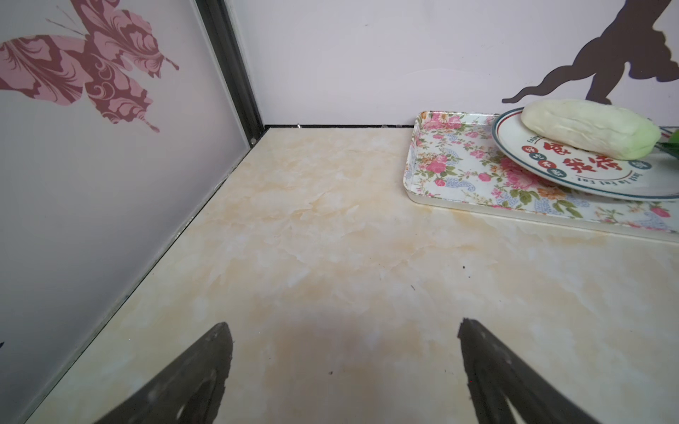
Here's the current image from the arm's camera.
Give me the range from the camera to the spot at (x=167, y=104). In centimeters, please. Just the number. 32.5
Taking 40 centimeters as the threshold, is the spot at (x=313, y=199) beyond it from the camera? Nope
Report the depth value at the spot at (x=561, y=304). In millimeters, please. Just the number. 178
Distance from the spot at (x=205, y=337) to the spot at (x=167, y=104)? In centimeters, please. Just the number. 34.9
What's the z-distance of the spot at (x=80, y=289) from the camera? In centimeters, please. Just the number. 24.0
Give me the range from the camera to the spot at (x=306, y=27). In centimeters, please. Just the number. 37.8
